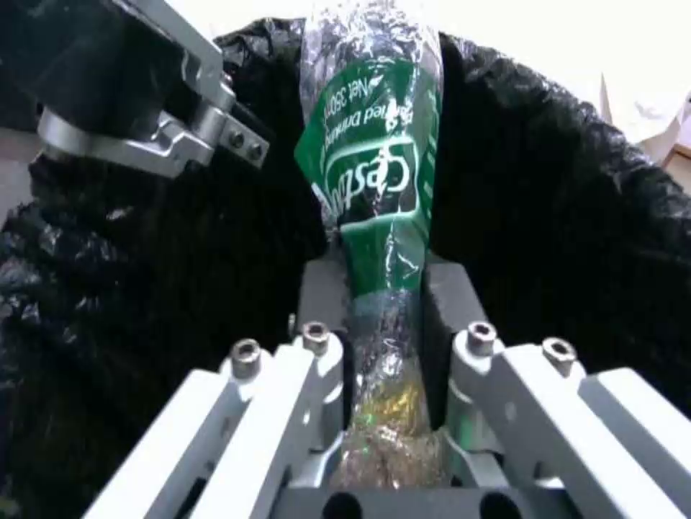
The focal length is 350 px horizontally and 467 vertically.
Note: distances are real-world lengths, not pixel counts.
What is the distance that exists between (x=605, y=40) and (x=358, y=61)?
3.039ft

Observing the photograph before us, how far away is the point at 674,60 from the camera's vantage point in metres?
0.773

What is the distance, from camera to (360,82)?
12.1 centimetres

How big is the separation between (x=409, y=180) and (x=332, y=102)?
3.5 centimetres

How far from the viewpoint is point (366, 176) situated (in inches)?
4.65

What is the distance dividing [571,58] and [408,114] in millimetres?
834

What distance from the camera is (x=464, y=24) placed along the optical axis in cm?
61.3

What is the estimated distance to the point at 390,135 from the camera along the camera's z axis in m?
0.117

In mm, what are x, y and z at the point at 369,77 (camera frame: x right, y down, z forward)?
(8, -47, 121)

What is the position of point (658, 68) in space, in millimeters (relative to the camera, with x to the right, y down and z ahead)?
(697, -320, 777)

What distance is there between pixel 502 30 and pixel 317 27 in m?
0.655

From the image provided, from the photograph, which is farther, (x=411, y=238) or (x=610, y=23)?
(x=610, y=23)

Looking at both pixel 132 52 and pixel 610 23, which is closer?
pixel 132 52

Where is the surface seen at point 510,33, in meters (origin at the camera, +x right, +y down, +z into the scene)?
(0.315, -0.327, 0.667)

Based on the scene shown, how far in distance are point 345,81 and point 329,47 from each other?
1.5cm

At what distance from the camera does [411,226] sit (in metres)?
0.117

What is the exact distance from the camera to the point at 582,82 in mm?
780

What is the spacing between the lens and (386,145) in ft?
0.384

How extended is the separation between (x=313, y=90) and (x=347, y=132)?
0.023 meters

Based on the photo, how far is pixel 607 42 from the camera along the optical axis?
0.777 meters
